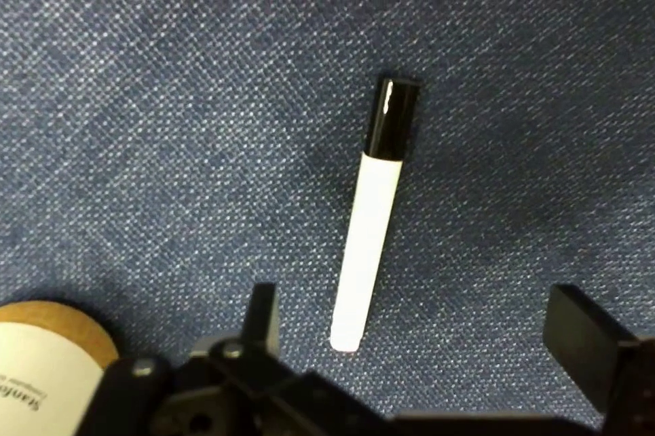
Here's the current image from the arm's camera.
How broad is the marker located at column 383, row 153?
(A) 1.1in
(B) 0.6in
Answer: B
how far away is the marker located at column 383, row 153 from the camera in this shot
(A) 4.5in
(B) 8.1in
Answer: B
